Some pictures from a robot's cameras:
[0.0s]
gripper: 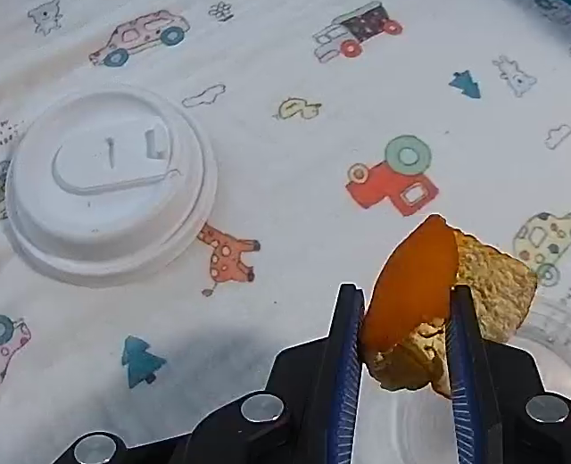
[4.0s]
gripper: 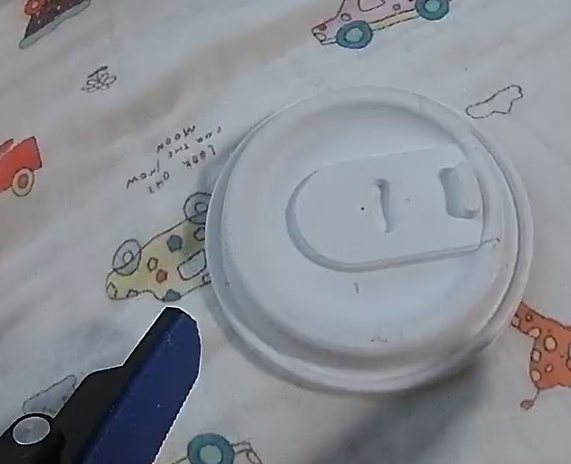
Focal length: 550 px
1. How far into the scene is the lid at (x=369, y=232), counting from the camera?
140 mm
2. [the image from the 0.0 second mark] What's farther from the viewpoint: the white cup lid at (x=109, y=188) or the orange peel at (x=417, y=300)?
The white cup lid
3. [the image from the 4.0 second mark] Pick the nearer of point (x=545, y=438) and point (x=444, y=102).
Point (x=545, y=438)
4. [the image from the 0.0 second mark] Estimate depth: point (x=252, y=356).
196 mm
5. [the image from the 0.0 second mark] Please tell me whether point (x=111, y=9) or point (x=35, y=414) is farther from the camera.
Point (x=111, y=9)
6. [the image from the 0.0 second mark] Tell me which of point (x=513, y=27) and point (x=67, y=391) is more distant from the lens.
Point (x=513, y=27)
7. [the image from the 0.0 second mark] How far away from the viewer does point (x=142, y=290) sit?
205 mm
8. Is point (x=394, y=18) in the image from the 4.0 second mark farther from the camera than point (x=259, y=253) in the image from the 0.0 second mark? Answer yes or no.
No
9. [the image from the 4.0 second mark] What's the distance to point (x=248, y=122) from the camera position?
176 mm
